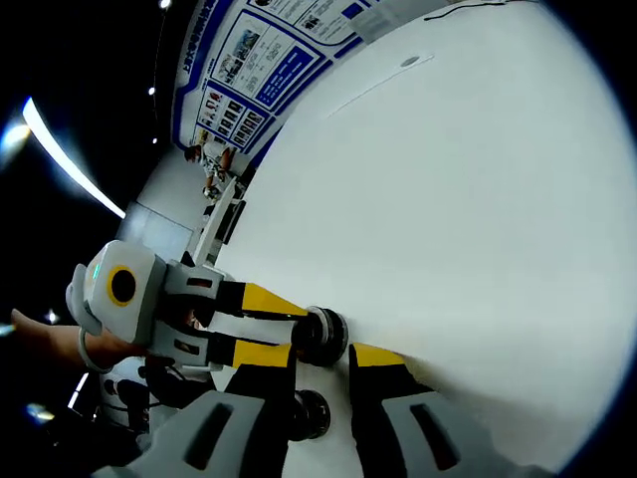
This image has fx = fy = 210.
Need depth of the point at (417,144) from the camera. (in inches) 6.1
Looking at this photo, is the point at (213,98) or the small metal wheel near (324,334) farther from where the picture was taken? point at (213,98)
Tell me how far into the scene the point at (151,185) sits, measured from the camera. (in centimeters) 324.1
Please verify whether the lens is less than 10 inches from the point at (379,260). yes
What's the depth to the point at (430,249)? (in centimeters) 11.4
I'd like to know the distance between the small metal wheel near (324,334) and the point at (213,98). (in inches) 130.7
